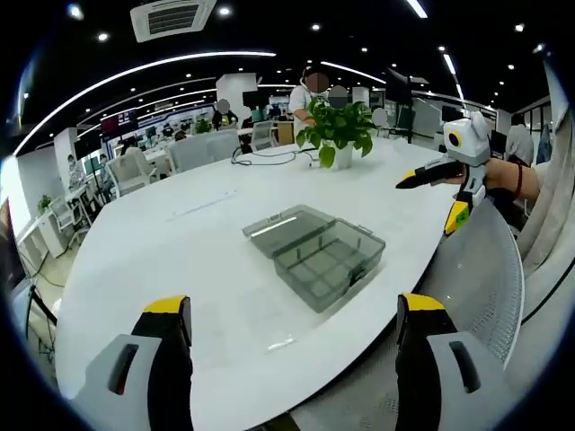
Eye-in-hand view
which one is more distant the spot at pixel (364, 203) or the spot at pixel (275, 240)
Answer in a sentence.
Of the spot at pixel (364, 203) and the spot at pixel (275, 240), the one sitting further away is the spot at pixel (364, 203).
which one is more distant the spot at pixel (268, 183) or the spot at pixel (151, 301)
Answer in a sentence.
Of the spot at pixel (268, 183) and the spot at pixel (151, 301), the one sitting further away is the spot at pixel (268, 183).
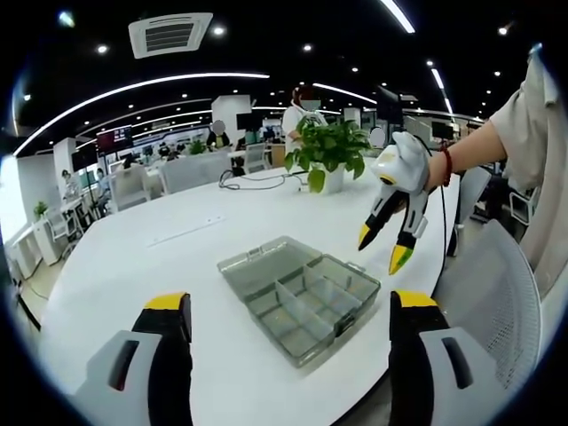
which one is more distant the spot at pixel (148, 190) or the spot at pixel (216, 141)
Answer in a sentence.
Of the spot at pixel (148, 190) and the spot at pixel (216, 141), the one sitting further away is the spot at pixel (216, 141).
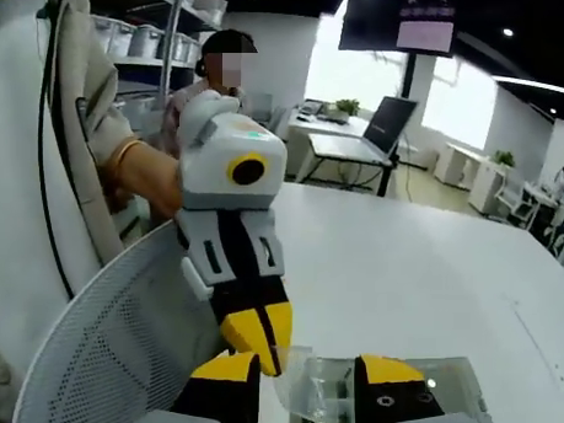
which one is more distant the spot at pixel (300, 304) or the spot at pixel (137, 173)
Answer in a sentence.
Of the spot at pixel (300, 304) and the spot at pixel (137, 173), the one sitting further away is the spot at pixel (300, 304).
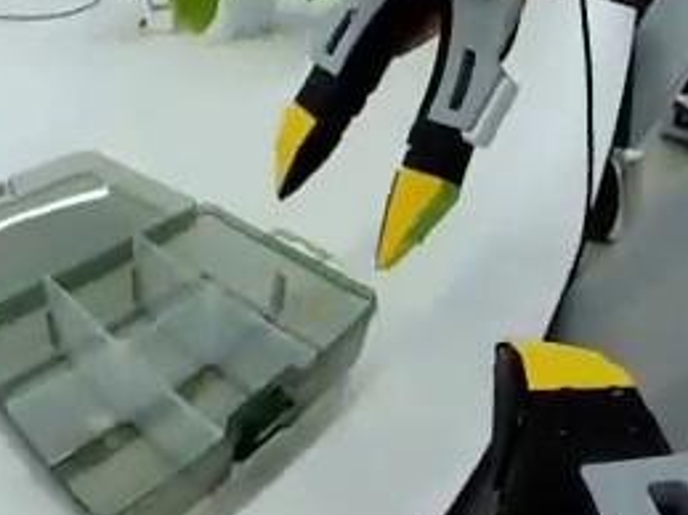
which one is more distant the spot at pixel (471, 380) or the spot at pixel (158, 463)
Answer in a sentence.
Of the spot at pixel (471, 380) and the spot at pixel (158, 463), the one sitting further away is the spot at pixel (471, 380).
